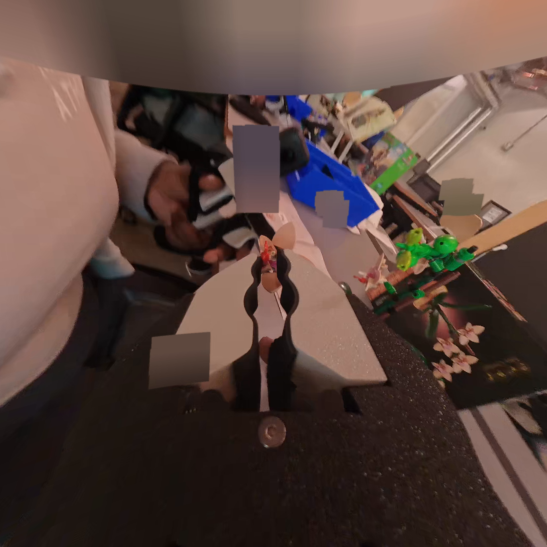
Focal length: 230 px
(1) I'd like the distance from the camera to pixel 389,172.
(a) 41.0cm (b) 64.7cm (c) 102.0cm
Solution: c
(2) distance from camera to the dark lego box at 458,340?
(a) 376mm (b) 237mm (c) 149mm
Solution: a
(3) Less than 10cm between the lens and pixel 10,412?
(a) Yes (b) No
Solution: b
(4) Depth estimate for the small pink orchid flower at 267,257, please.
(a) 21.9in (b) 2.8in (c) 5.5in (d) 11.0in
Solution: c
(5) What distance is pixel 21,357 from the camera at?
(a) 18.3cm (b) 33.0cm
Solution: a
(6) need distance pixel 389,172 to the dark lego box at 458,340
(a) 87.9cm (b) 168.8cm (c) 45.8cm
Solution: a
